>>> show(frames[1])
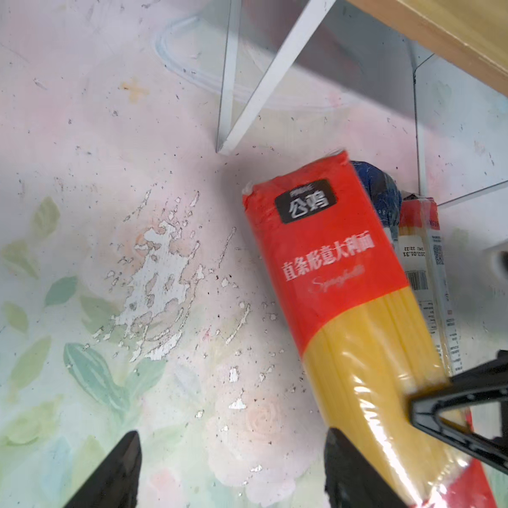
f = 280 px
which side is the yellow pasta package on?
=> Right
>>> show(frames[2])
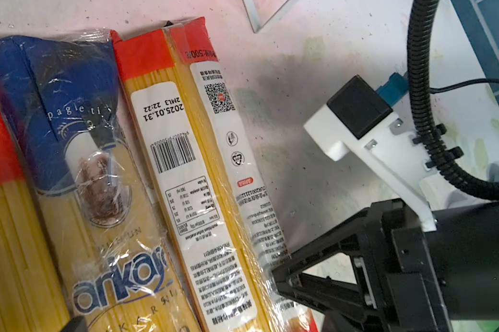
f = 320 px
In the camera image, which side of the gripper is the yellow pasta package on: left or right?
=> Left
